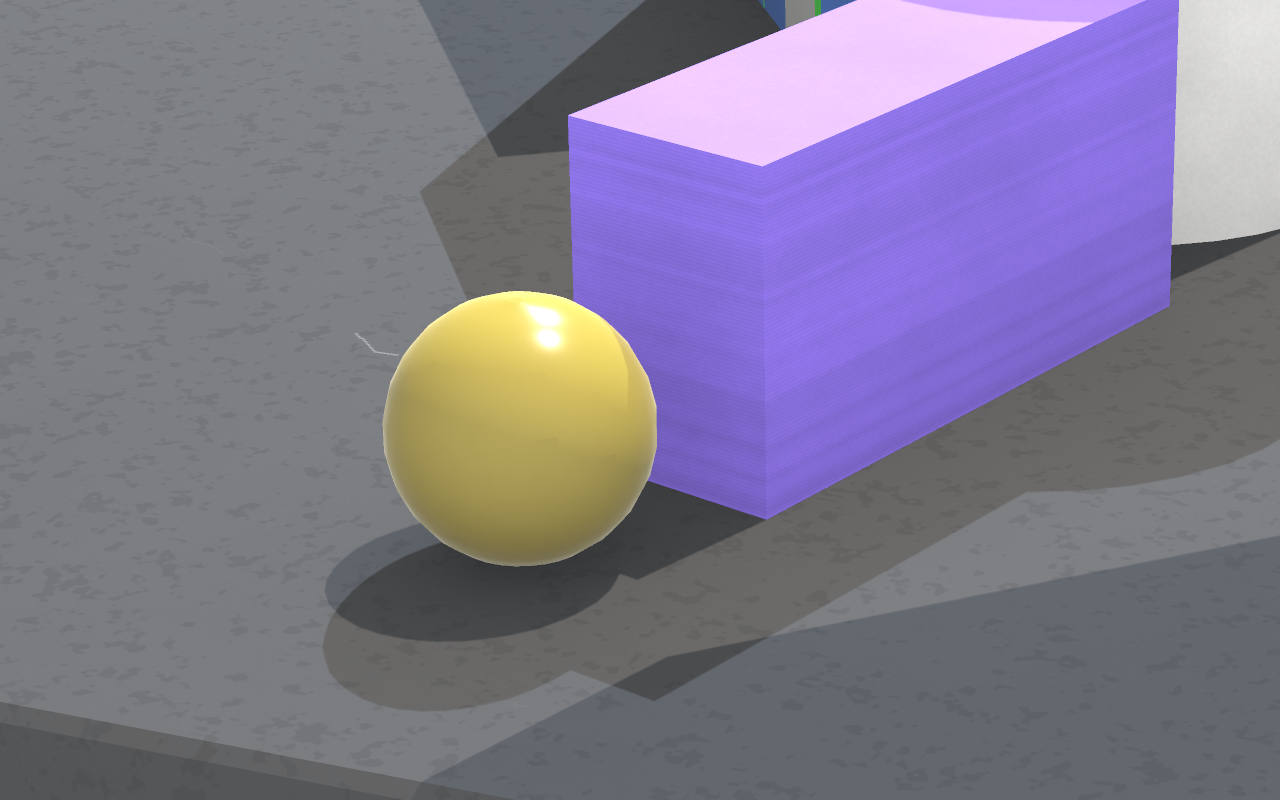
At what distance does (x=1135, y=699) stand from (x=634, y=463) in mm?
80

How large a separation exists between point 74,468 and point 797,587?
0.120m

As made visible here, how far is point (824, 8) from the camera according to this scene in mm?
789

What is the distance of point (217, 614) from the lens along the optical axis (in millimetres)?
581

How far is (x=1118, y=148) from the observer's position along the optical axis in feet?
2.154

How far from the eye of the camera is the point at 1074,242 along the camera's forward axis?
653mm

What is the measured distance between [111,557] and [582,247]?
3.32 inches

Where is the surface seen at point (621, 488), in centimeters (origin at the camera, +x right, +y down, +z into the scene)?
(-0.3, 1.3, 57.9)

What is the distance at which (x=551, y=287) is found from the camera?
2.280ft

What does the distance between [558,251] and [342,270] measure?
38 mm

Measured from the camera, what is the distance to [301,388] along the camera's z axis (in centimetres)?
65.7

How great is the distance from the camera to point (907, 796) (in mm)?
527

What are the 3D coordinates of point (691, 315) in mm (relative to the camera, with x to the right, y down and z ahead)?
(8, -13, 603)

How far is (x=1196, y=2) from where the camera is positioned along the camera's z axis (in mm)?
690

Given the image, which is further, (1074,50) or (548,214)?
(548,214)

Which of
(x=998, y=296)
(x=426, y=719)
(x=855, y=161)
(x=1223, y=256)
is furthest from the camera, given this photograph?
(x=1223, y=256)

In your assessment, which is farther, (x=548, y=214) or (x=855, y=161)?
(x=548, y=214)
